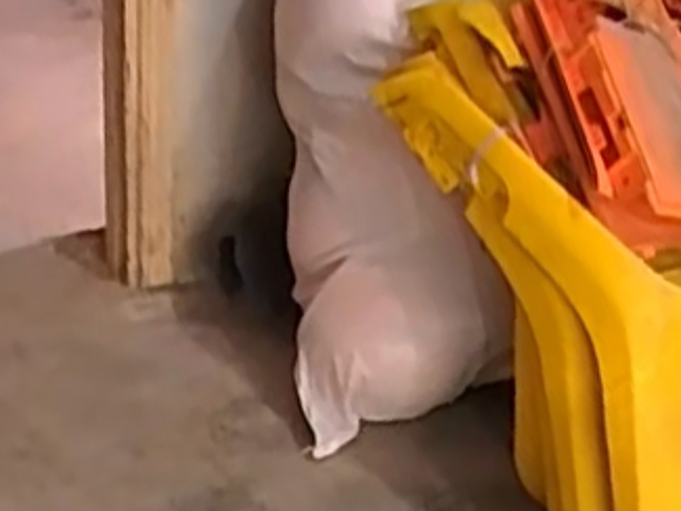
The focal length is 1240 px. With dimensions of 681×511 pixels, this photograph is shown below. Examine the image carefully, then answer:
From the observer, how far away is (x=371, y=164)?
5.643 feet

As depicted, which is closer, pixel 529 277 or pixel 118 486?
pixel 529 277

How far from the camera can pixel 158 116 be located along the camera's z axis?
237.5cm

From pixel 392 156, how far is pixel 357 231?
12.4cm

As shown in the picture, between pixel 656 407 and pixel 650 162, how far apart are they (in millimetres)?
269

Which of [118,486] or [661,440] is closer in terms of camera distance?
[661,440]

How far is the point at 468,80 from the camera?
1579 mm

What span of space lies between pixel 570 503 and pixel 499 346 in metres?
0.345

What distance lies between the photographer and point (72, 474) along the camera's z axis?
5.415 ft

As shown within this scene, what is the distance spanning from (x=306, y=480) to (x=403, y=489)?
0.410 feet

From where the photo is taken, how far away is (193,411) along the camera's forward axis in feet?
5.772

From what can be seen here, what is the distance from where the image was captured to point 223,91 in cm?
231.0

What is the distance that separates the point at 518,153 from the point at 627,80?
151 mm

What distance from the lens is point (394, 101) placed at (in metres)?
1.617

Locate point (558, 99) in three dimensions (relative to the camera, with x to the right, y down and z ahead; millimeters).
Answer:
(259, -186, 1463)

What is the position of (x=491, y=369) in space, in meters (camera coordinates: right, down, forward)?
(0.216, 0.163, 1.775)

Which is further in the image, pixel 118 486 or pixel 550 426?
pixel 118 486

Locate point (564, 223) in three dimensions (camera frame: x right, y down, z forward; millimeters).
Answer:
(254, -37, 1396)

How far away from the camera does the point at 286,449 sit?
1.689 m

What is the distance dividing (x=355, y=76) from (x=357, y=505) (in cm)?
58.3

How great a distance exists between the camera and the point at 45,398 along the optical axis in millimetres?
1761
